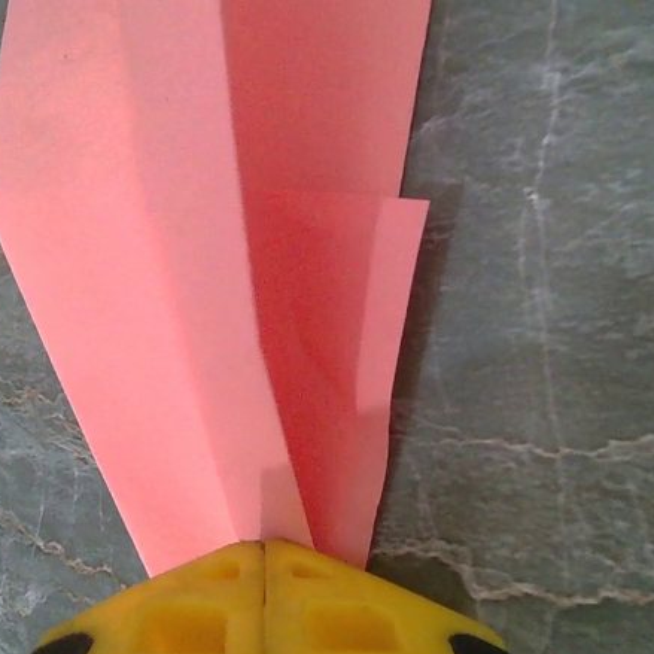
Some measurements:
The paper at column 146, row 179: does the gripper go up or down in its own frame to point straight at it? You'd move up.
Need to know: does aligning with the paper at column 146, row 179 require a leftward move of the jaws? yes
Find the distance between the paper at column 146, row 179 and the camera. The paper at column 146, row 179 sits 4.2 inches from the camera.
